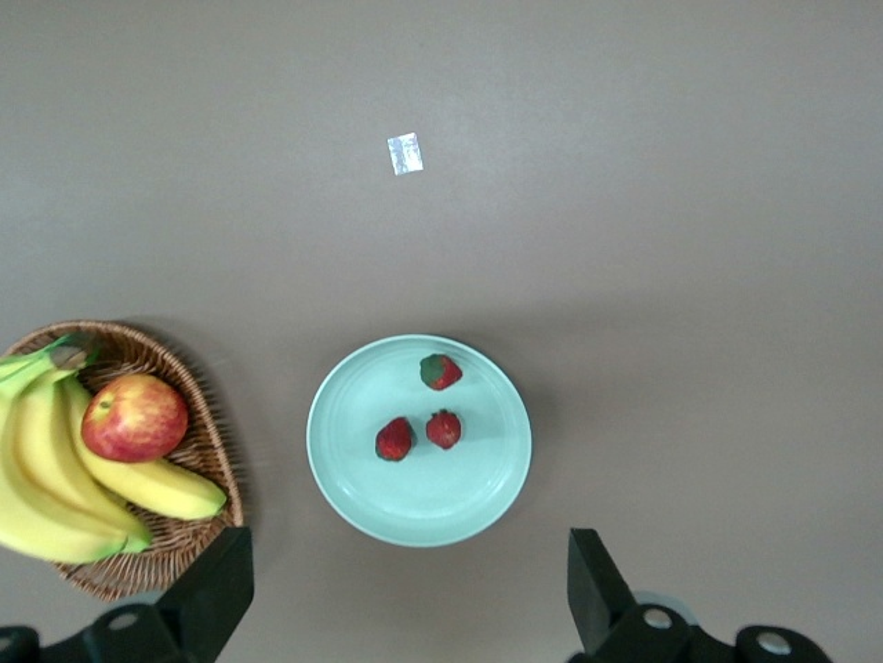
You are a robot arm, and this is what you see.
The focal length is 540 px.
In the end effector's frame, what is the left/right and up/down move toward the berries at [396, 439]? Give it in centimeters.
The alignment correction needed for the berries at [396, 439] in gripper coordinates is 3.3 cm left and 5.3 cm down.

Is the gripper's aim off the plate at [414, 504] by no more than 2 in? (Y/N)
N

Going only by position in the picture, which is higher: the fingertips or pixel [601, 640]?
In the picture, the fingertips appear higher than pixel [601, 640].

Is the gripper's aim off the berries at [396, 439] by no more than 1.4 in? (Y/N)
N

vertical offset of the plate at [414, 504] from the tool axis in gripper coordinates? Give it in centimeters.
The gripper's vertical error to the plate at [414, 504], expressed in its own frame, is 12.4 cm down.

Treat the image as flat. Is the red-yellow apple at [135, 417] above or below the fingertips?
In the image, the red-yellow apple at [135, 417] is above the fingertips.

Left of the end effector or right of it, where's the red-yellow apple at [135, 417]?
The red-yellow apple at [135, 417]? left.

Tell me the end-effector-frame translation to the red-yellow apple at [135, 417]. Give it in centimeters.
In the tool frame, the offset from the fingertips to the red-yellow apple at [135, 417] is 23.9 cm left, 2.5 cm down and 26.0 cm forward.

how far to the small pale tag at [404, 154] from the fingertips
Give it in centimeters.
The small pale tag at [404, 154] is 35.2 cm away.

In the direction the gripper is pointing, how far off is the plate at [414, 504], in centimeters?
Something like 32.9 cm.

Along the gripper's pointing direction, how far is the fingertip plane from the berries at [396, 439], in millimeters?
297 mm forward.

